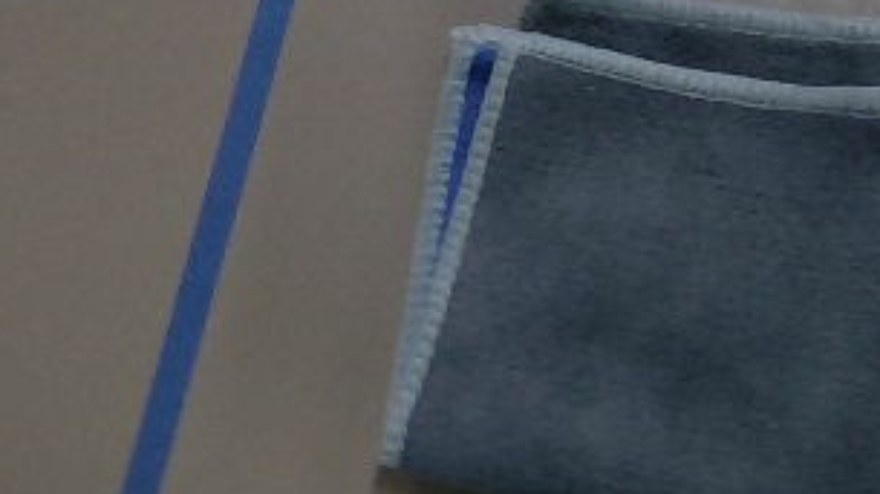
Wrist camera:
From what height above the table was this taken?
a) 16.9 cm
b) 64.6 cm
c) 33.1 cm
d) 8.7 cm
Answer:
c
